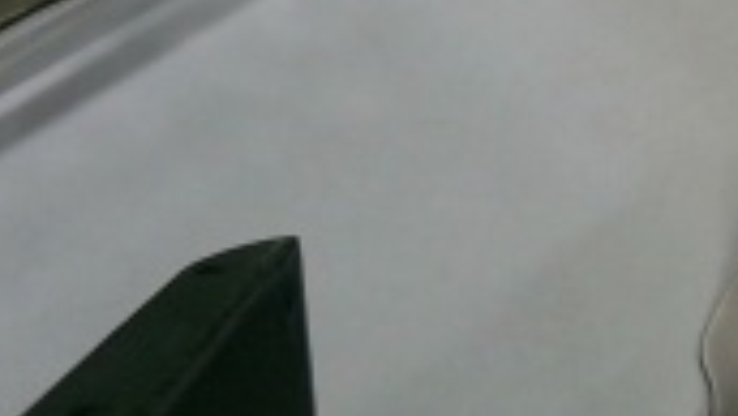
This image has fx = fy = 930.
What's the distance between pixel [371, 173] and pixel [220, 130]?
(A) 6.1 inches
(B) 2.8 inches
(C) 1.3 inches
C
What is the distance between the camera and pixel [371, 173]?
(A) 7.8 inches
(B) 12.0 inches
(C) 5.1 inches
A
As seen in the photo, which lies farther from the camera: pixel [431, 328] or pixel [551, 10]?
(A) pixel [551, 10]
(B) pixel [431, 328]
A
How far is pixel [435, 328] from where the picture was taken?
(A) 7.2 inches
(B) 2.3 inches
(C) 4.1 inches
A
Estimate how far pixel [251, 92] lies from pixel [534, 280] in the physical scene.
(A) 1.8 inches
(B) 1.1 inches
(C) 2.9 inches
C
How much distance separates the camera from pixel [220, 130]?
(A) 13.9 inches
(B) 4.7 inches
(C) 8.0 inches
(D) 2.7 inches
C
What's the camera depth reading for pixel [534, 280]?
(A) 7.3 inches
(B) 15.6 inches
(C) 33.5 inches
A
